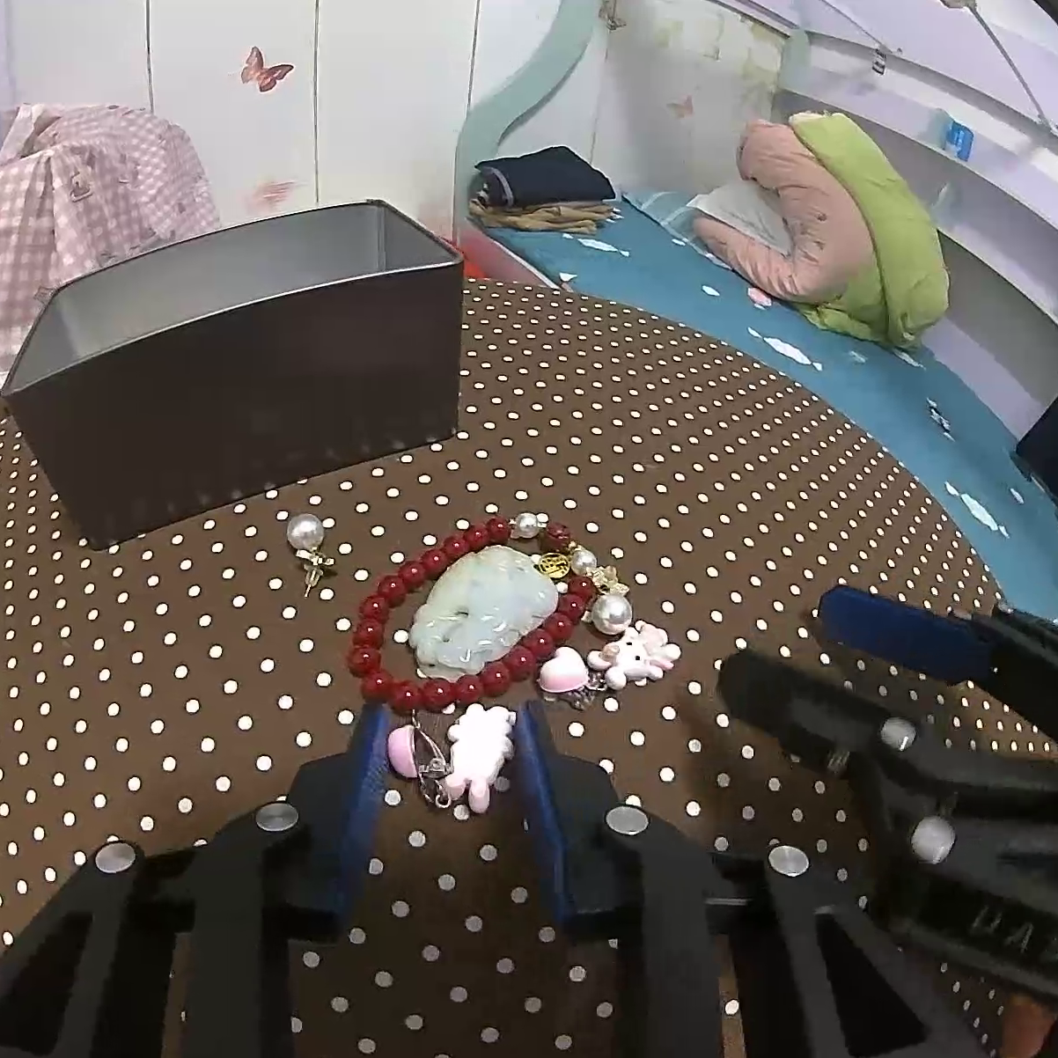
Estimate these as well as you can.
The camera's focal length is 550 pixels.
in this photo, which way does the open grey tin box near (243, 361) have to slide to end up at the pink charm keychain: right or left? right
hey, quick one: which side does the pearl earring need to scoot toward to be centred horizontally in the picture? right
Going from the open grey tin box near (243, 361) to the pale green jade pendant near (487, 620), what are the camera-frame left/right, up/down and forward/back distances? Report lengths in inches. right: 2.7 in, down: 2.8 in and forward: 0.2 in
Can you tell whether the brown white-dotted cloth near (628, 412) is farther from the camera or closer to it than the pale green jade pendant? farther
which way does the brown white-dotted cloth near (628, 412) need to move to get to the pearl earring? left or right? left
